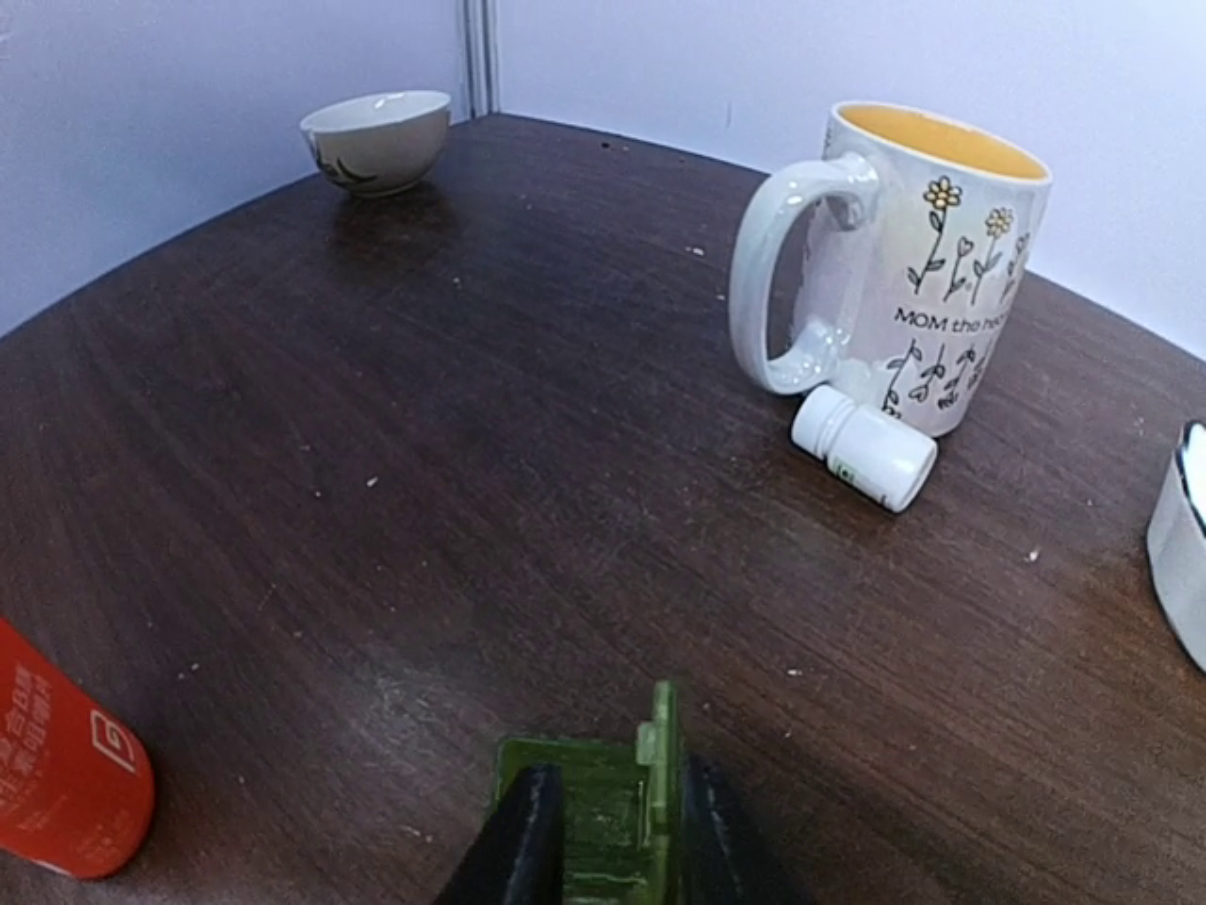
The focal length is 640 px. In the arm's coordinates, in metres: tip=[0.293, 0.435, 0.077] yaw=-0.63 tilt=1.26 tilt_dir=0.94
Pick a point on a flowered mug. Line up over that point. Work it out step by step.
Flowered mug: at (918, 236)
Going straight down, the gripper lands at: (621, 865)
Error right in the picture ≈ 0.097 m
Error up in the picture ≈ 0.150 m
Picture right, in the arm's axes = (cos(yaw), sin(yaw)) = (cos(-0.63), sin(-0.63)) = (0.808, -0.589)
Picture up, in the arm's axes = (-sin(yaw), cos(yaw)) = (0.589, 0.808)
Move = error right × picture right + error up × picture up = 0.097 × (0.808, -0.589) + 0.150 × (0.589, 0.808) = (0.167, 0.064) m
Goal = tip + move = (0.293, 0.435) + (0.167, 0.064) = (0.460, 0.499) m
Distance to move = √(0.167² + 0.064²) = 0.179 m
Lined up already (within 0.02 m)? 0.179 ≥ 0.02, so no
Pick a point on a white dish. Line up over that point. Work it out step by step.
White dish: at (374, 142)
Going straight down, the gripper lands at: (621, 865)
Error right in the picture ≈ -0.167 m
Error up in the picture ≈ 0.398 m
Picture right, in the arm's axes = (cos(yaw), sin(yaw)) = (cos(-0.63), sin(-0.63)) = (0.808, -0.589)
Picture up, in the arm's axes = (-sin(yaw), cos(yaw)) = (0.589, 0.808)
Move = error right × picture right + error up × picture up = -0.167 × (0.808, -0.589) + 0.398 × (0.589, 0.808) = (0.099, 0.420) m
Goal = tip + move = (0.293, 0.435) + (0.099, 0.420) = (0.392, 0.855) m
Distance to move = √(0.099² + 0.420²) = 0.432 m
Lined up already (within 0.02 m)? 0.432 ≥ 0.02, so no
